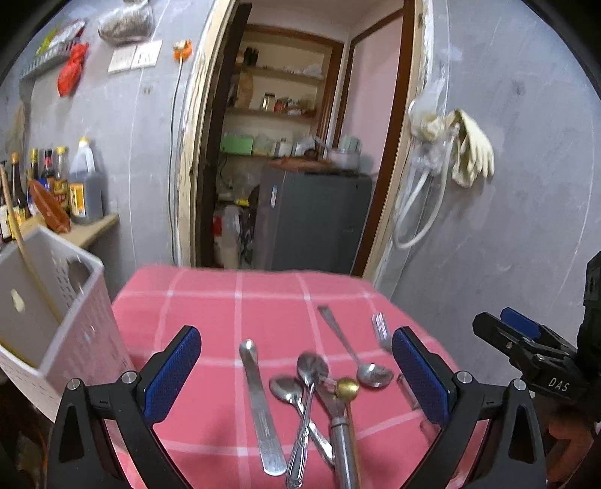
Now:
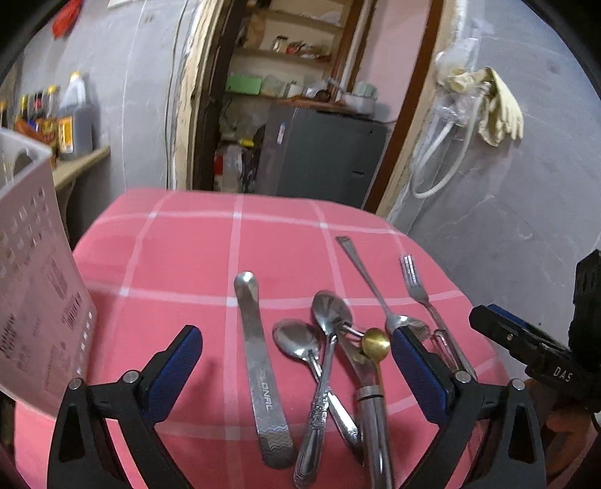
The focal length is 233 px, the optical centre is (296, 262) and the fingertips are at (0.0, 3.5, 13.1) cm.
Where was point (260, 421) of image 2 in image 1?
[262, 444]
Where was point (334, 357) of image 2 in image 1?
[313, 400]
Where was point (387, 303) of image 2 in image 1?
[359, 356]
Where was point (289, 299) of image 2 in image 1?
[280, 359]
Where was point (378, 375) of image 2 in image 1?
[348, 411]
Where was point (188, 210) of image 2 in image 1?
[199, 289]
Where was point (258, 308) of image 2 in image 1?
[257, 367]
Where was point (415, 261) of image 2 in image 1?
[386, 319]
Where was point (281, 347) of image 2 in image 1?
[275, 394]
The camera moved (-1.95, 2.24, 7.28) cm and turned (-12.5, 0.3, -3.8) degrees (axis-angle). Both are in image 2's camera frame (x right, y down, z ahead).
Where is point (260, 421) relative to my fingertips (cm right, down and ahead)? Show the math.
Match in image 1: (262, 444)
Lens distortion: too large to triangulate
Depth: about 12.2 cm
Right of the camera: about -2.3 cm
Down from the camera: about 10.1 cm
Offset = (right, down, depth) - fingertips = (-2.3, 10.1, 12.2) - (0.0, 3.5, 13.1) = (-2.3, 6.6, -0.9) cm
Is that point where the fingertips would close? no
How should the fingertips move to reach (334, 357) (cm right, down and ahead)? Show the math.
Match in image 1: (313, 400)
Lens distortion: large, but it mostly cancels out here
Corrected for the turn = (313, 400) rotated by (12.5, -0.3, 3.8) degrees = (303, 339)
Shift in x = 303 - 334 = -31 px
Pixels from centre = 303 - 296 = 7 px
Depth = (focal length * move right - pixels from centre * move ahead) / shift = (233 * (-1.95) - 7 * 7.28) / (-31) = (-454.35 - 50.96) / (-31) = -505.31 / (-31) = 16.3 cm
Right of the camera: about 2.8 cm
Down from the camera: about 7.2 cm
Offset = (right, down, depth) - fingertips = (2.8, 7.2, 16.3) - (0.0, 3.5, 13.1) = (2.8, 3.7, 3.2) cm
Is that point where the fingertips would close? no
